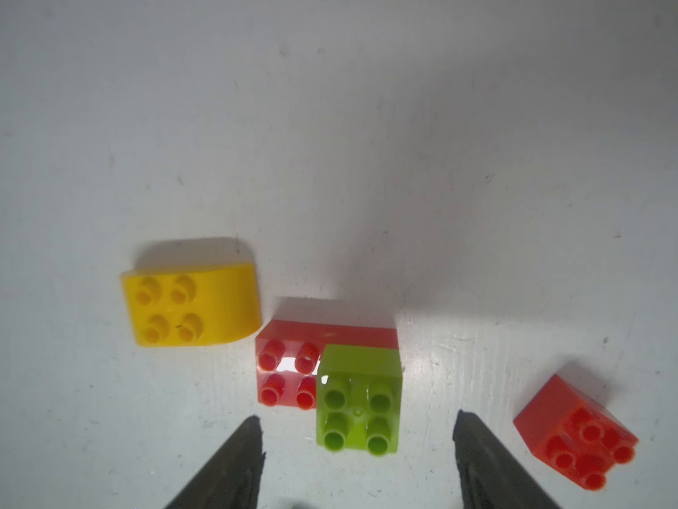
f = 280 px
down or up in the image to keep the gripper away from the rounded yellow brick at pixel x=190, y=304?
Down
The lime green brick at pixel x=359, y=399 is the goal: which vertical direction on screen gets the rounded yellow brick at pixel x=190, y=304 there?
Down
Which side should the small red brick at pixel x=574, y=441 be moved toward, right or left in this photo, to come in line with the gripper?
Left
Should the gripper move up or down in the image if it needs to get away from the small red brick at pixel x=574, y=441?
Up
